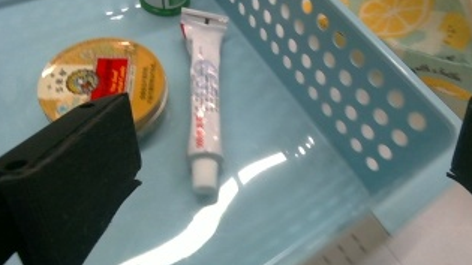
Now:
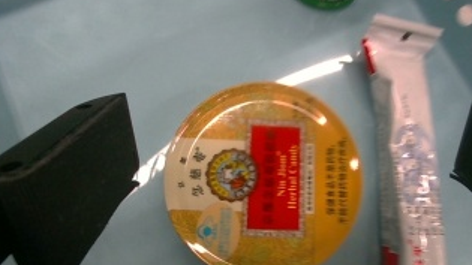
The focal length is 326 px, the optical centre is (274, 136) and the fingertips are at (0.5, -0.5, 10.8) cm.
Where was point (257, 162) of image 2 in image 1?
[99, 75]
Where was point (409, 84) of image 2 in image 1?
[205, 42]
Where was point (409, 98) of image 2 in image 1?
[204, 48]
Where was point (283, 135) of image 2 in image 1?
[117, 62]
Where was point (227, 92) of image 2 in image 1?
[84, 42]
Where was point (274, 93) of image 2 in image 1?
[113, 42]
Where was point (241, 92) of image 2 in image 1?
[93, 42]
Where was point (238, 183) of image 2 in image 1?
[86, 85]
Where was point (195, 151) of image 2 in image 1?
[60, 71]
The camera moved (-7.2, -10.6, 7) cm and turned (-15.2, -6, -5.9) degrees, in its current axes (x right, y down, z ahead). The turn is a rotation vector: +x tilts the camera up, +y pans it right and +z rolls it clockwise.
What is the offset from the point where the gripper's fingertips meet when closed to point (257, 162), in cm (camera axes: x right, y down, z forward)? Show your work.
In image 1: (99, 75)
Lens distortion: small
Corrected for the turn = (99, 75) rotated by (15.2, 6, 5.9) degrees = (139, -33)
Disparity in y = -33 − 162 = -195 px
Pixels from centre = -33 − 136 = -169 px
Depth = (focal length × move down − pixels from centre × move ahead) / disparity = (326 × (-10.6) − (-169) × 7) / (-195) = (-3455.6 − (-1183)) / (-195) = -2272.6 / (-195) = 11.7 cm
Right of the camera = (x − centre x) × depth / focal length = (257 − 274) × 11.7 / 326 = -0.6 cm
Down from the camera = (y − centre y) × depth / focal length = (162 − 136) × 11.7 / 326 = 0.9 cm
Offset = (right, down, depth) − fingertips = (-0.6, 0.9, 11.7) − (0.5, -0.5, 10.8) = (-1.1, 1.4, 0.9) cm
Between the fingers? maybe
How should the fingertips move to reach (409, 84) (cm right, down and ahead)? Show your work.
In image 1: (205, 42)
Lens distortion: small
Corrected for the turn = (205, 42) rotated by (15.2, 6, 5.9) degrees = (250, -65)
Disparity in x = 250 − 409 = -159 px
Pixels from centre = 250 − 274 = -24 px
Depth = (focal length × move right − pixels from centre × move ahead) / disparity = (326 × (-7.2) − (-24) × 7) / (-159) = (-2347.2 − (-168)) / (-159) = -2179.2 / (-159) = 13.7 cm
Right of the camera = (x − centre x) × depth / focal length = (409 − 274) × 13.7 / 326 = 5.7 cm
Down from the camera = (y − centre y) × depth / focal length = (84 − 136) × 13.7 / 326 = -2.2 cm
Offset = (right, down, depth) − fingertips = (5.7, -2.2, 13.7) − (0.5, -0.5, 10.8) = (5.2, -1.7, 2.9) cm
Between the fingers? no
